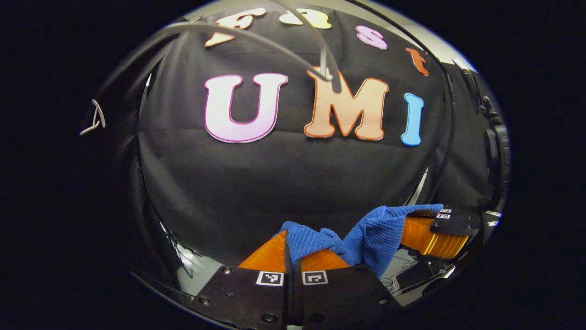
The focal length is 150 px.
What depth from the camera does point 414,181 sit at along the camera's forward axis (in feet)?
1.81

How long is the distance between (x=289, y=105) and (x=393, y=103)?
1.388 ft

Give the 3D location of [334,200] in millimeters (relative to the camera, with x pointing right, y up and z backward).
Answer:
(170, -154, -568)

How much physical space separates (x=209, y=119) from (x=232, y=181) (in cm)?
26.5

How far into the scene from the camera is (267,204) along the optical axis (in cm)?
53.8

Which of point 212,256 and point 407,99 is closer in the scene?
point 407,99

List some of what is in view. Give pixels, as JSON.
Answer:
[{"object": "ribbed blue knit cloth", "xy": [366, 232]}]

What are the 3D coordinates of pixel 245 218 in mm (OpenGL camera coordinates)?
(-198, -238, -552)

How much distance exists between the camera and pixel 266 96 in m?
0.42

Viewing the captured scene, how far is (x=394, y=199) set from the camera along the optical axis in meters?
0.59

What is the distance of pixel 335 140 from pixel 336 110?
11.6cm

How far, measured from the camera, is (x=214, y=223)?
54.4cm

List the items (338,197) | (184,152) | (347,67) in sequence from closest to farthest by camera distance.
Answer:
(347,67), (184,152), (338,197)

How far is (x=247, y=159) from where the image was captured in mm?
475

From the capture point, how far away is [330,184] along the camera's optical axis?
53.9cm

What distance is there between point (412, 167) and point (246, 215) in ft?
2.63

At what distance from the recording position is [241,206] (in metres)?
0.53

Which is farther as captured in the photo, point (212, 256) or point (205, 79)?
point (212, 256)
